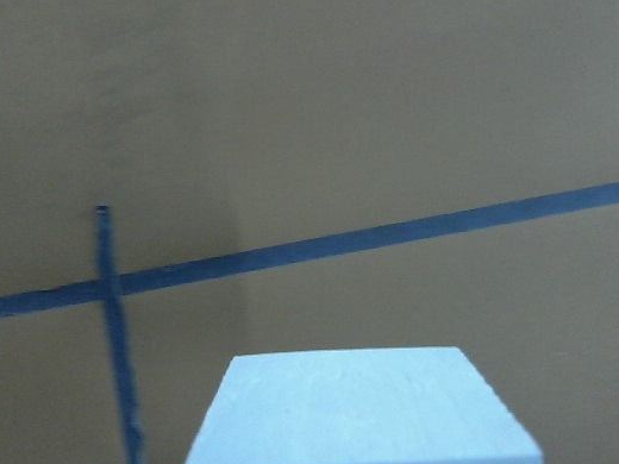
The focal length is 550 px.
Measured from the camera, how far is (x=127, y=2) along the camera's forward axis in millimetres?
267

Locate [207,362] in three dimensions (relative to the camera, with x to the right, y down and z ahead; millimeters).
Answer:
(-49, 63, 268)

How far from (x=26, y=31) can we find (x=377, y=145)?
176 mm

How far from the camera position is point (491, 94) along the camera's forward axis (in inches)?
10.51

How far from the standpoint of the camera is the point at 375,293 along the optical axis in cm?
26.8

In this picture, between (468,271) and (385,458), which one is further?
(468,271)

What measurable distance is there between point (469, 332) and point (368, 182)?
88 mm

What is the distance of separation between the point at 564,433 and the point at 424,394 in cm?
19.7

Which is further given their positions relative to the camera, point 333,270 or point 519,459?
point 333,270

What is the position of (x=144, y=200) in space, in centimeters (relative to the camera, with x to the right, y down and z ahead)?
(-7.9, -1.5, 26.8)

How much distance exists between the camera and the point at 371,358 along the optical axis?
0.131 metres

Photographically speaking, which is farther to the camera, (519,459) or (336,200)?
(336,200)

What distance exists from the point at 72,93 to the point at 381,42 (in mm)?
150

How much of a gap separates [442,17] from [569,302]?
0.151m

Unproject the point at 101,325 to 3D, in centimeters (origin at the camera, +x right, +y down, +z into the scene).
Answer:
(-10.0, 4.5, 26.8)

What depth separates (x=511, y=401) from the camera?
26.8cm

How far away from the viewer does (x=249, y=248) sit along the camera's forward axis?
0.268 meters

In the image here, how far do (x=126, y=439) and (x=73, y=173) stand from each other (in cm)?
13.2

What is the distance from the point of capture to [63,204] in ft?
0.878

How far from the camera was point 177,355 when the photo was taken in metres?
0.268

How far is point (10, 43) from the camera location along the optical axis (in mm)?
267
